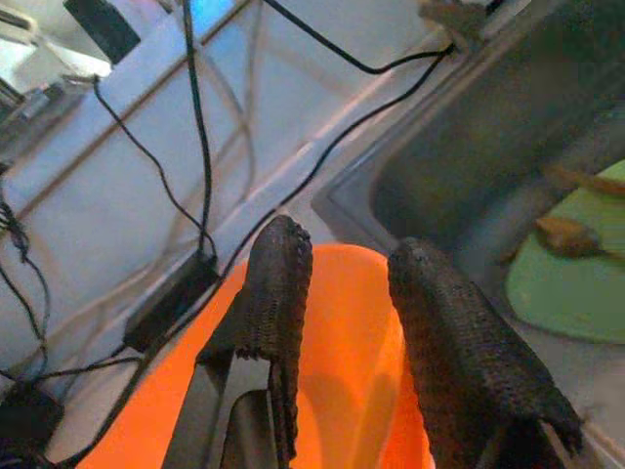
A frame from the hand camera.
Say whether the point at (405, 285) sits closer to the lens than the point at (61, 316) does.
Yes
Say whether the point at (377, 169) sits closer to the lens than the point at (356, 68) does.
Yes
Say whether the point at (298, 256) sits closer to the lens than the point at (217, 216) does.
Yes
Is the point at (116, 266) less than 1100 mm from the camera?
Yes
